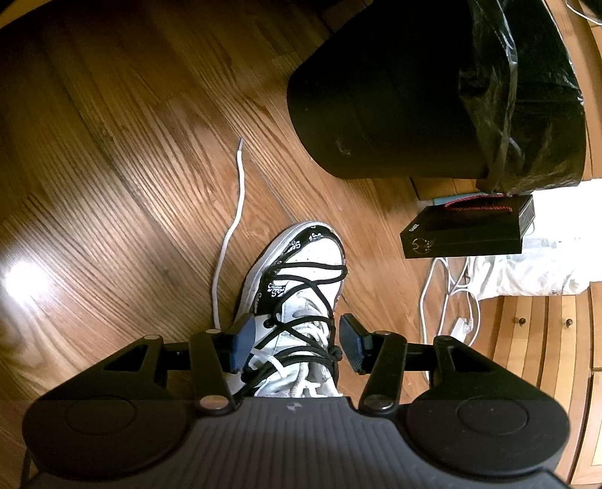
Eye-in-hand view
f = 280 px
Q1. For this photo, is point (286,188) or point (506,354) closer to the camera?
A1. Point (286,188) is in front.

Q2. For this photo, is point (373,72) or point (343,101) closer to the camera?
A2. Point (373,72) is in front.

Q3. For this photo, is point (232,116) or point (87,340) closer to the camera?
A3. Point (87,340) is in front.

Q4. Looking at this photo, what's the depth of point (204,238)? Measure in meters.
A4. Point (204,238) sits about 0.253 m away.

